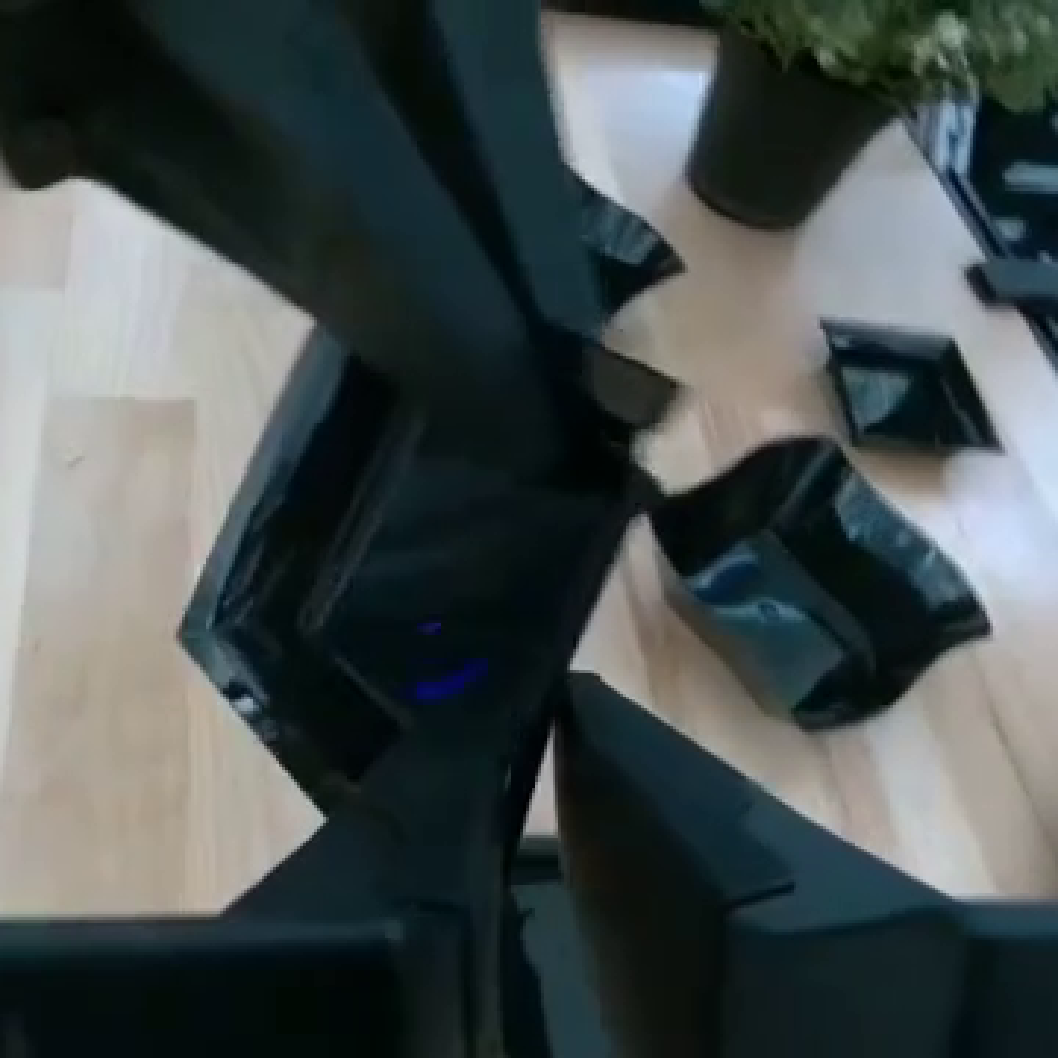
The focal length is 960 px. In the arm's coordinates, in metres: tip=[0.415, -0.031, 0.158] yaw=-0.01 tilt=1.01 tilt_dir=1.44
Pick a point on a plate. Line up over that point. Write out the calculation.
Plate: pixel (357, 589)
Where the gripper would land: (345, 993)
Error right in the picture: about -0.018 m
Error up in the picture: about 0.014 m
Picture right, in the arm's axes = (cos(yaw), sin(yaw)) = (cos(-0.01), sin(-0.01)) = (1.000, -0.010)
Picture up, in the arm's axes = (-sin(yaw), cos(yaw)) = (0.010, 1.000)
Move = error right * picture right + error up * picture up = -0.018 * (1.000, -0.010) + 0.014 * (0.010, 1.000) = (-0.018, 0.014) m
Goal = tip + move = (0.415, -0.031) + (-0.018, 0.014) = (0.397, -0.017) m
Distance to move = sqrt((-0.018)^2 + 0.014^2) = 0.023 m
Lined up before moving (within 0.02 m)? 0.023 >= 0.02, so no
